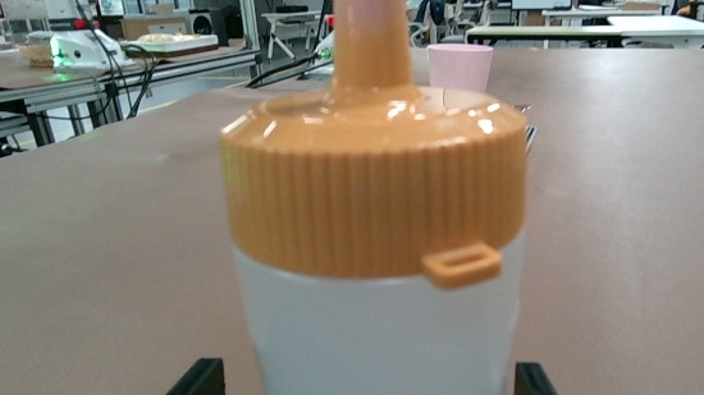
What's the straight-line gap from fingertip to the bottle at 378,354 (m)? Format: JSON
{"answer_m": 0.069}
